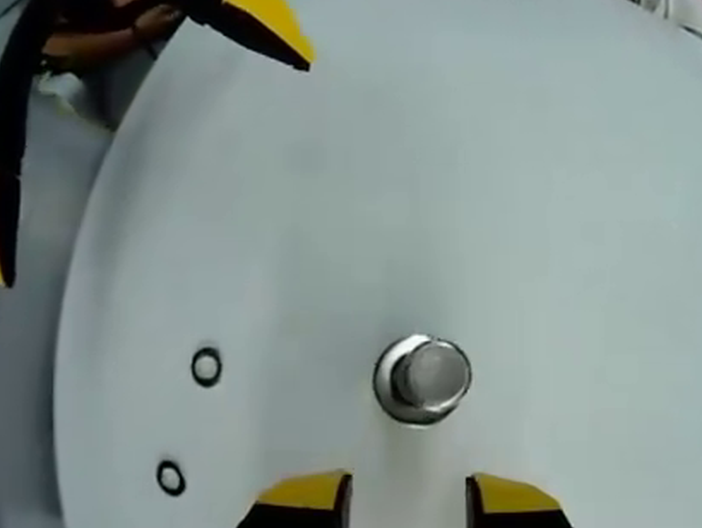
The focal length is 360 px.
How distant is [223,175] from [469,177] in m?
0.135

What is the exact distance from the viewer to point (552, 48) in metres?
0.218

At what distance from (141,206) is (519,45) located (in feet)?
0.928

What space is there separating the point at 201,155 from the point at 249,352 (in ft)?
0.408

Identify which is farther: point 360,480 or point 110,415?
point 110,415

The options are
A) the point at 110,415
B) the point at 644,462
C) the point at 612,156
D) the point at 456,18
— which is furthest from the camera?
the point at 456,18

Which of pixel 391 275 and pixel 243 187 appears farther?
pixel 243 187

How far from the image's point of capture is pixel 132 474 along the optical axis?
14.5 centimetres

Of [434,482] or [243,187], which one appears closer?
[434,482]

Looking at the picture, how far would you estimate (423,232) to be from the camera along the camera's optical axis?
0.171m

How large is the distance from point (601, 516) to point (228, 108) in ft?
1.045

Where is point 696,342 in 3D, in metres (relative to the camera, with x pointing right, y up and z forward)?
(0.198, -0.036, 0.136)

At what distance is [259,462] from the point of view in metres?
0.142

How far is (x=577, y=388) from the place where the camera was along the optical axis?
13.8 cm

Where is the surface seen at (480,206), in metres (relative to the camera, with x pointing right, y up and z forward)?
(0.064, 0.030, 0.174)

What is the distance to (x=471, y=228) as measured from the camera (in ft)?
0.557

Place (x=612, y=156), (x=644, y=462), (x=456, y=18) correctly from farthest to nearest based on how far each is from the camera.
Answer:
(x=456, y=18) → (x=612, y=156) → (x=644, y=462)

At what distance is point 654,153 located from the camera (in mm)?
180

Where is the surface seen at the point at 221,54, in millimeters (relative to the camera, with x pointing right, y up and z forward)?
(-105, 168, 241)

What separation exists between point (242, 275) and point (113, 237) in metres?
0.101

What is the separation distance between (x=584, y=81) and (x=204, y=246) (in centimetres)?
27.6

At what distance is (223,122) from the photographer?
211 millimetres

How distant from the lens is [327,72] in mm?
216
